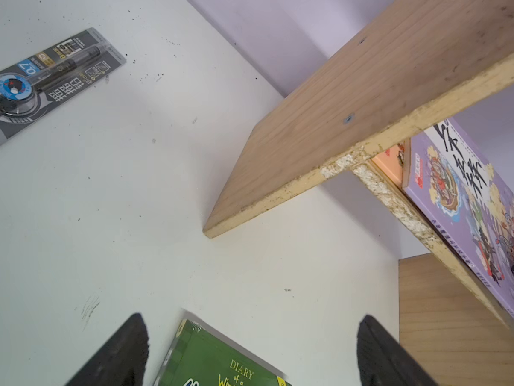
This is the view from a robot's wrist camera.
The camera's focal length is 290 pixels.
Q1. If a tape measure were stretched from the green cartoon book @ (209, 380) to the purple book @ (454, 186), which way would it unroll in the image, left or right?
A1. right

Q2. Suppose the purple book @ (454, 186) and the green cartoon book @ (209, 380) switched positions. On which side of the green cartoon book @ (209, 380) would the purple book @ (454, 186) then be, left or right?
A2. left

